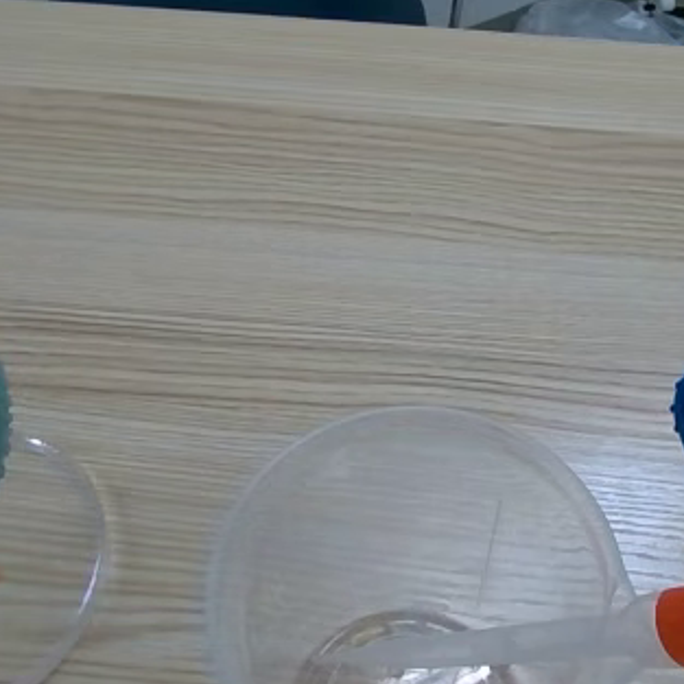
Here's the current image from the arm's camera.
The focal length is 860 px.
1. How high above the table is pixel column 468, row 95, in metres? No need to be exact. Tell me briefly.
Its height is 0.00 m.
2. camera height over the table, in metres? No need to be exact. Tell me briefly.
It's 0.24 m up.
